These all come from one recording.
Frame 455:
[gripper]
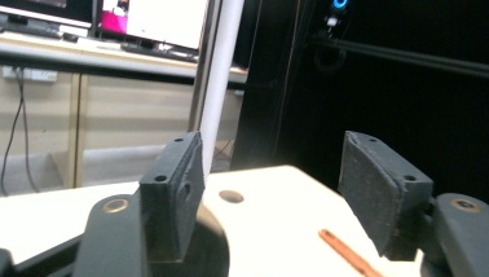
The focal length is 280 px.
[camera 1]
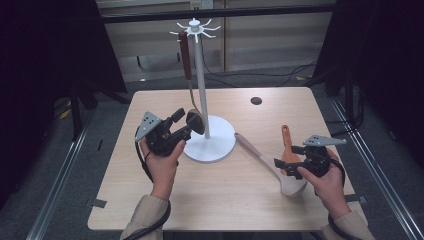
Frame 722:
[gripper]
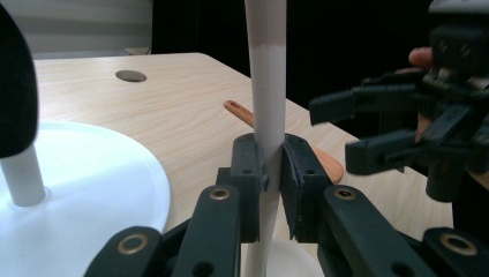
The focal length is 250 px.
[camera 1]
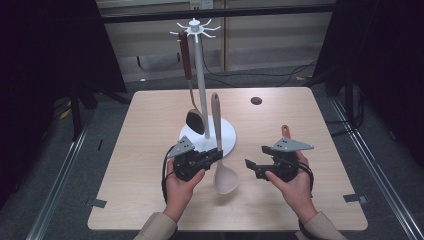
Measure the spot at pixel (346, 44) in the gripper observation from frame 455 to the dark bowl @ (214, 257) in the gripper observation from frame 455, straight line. 1.31 metres
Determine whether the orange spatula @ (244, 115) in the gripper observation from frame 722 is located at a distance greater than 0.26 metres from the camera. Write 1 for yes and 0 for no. 1
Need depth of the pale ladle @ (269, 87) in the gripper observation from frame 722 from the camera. About 0.08 metres from the camera.
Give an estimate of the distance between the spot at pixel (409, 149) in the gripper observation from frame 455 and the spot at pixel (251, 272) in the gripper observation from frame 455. Estimated: 1.03 metres.
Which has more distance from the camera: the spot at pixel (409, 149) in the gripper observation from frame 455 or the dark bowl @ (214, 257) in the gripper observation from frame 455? The spot at pixel (409, 149) in the gripper observation from frame 455 is further.
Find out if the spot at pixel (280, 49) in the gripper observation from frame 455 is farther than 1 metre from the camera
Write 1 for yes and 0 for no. 1
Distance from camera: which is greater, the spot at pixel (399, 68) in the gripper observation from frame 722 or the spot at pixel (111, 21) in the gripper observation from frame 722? The farther one is the spot at pixel (111, 21) in the gripper observation from frame 722.
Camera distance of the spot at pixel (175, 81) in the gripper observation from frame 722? About 0.46 metres from the camera.
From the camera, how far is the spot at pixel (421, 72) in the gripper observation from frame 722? About 0.22 metres.
